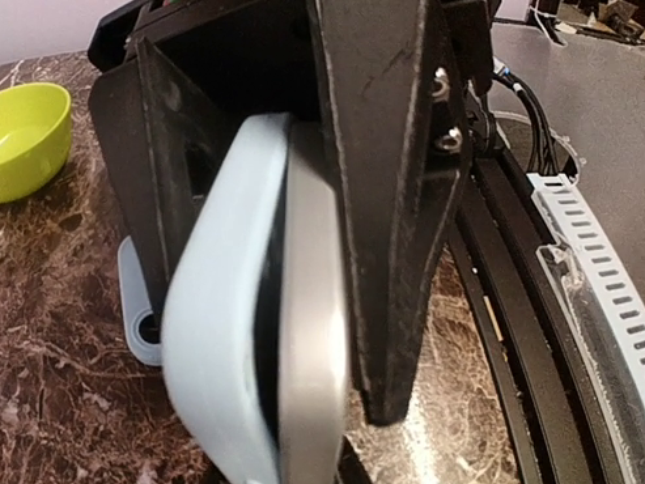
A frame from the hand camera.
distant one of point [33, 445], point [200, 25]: point [33, 445]
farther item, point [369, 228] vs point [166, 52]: point [166, 52]
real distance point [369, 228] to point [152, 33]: 66 mm
